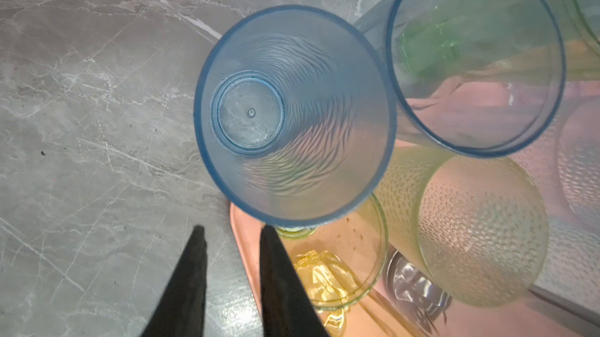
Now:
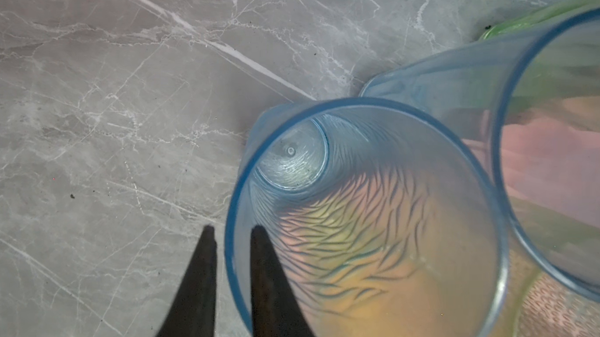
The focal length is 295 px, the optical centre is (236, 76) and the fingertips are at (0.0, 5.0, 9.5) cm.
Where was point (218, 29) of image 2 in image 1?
[190, 5]
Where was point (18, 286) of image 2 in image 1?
out of view
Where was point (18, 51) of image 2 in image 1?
out of view
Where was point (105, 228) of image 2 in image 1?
[74, 184]
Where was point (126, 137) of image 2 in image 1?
[100, 98]
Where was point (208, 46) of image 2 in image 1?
[181, 19]
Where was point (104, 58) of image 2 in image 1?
[83, 25]
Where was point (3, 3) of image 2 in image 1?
out of view
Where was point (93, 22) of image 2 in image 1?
out of view
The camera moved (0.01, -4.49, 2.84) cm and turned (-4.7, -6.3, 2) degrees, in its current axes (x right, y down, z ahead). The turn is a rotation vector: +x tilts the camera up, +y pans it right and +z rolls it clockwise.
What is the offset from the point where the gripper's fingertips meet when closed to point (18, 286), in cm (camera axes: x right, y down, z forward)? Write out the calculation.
In image 1: out of view, so can't triangulate
Estimated depth ~ 22.8 cm
Right of the camera ~ -16.8 cm
Down from the camera ~ 15.2 cm
Offset = (right, down, depth) - fingertips = (-16.8, 15.2, 22.8) - (0.0, 5.0, 9.5) = (-16.8, 10.2, 13.3) cm
Would closing now pinch that exact spot? no
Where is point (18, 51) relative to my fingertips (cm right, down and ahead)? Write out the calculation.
In image 1: out of view, so can't triangulate
Estimated depth ~ 23.4 cm
Right of the camera ~ -17.3 cm
Down from the camera ~ -1.8 cm
Offset = (right, down, depth) - fingertips = (-17.3, -1.8, 23.4) - (0.0, 5.0, 9.5) = (-17.3, -6.8, 13.9) cm
Would closing now pinch that exact spot? no
